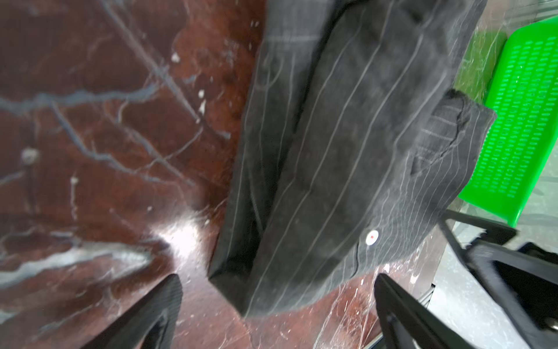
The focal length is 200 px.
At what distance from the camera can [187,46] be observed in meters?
0.082

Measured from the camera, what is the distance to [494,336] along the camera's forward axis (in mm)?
538

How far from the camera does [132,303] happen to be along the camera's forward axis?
96 millimetres

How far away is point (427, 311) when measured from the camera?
6.8cm

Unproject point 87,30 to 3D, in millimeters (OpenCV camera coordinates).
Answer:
(-64, -45, 65)

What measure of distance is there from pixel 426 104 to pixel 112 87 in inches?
4.82

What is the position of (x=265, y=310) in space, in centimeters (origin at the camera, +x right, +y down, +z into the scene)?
(-0.6, 6.1, 9.3)

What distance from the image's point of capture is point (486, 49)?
0.313 metres

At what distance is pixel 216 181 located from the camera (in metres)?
0.105

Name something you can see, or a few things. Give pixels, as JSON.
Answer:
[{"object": "white button", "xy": [371, 236]}]

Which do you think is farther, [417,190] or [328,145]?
[417,190]

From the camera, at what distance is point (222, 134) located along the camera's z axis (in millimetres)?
101

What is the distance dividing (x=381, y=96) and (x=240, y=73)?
66 millimetres

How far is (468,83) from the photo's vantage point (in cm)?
30.6

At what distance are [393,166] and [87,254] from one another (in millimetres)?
131

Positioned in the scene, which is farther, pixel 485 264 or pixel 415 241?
pixel 415 241

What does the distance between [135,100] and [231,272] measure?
0.090 m
